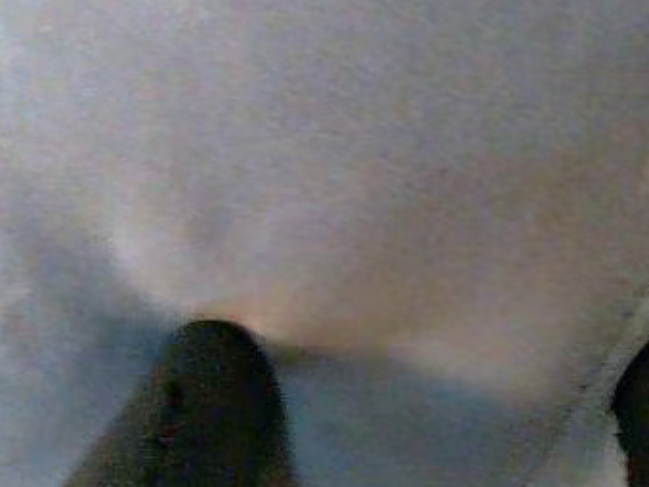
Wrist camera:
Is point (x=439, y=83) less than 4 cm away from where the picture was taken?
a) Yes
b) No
b) No
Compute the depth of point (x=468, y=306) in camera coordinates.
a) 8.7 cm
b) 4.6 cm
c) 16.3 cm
a) 8.7 cm
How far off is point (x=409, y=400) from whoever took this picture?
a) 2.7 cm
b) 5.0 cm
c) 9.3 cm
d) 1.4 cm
c) 9.3 cm
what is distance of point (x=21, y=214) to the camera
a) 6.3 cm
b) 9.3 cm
b) 9.3 cm
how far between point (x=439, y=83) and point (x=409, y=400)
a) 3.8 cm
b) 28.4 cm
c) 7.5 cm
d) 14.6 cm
a) 3.8 cm
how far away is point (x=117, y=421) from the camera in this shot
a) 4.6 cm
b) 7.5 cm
b) 7.5 cm
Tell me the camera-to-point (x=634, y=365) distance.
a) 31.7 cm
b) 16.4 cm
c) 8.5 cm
c) 8.5 cm
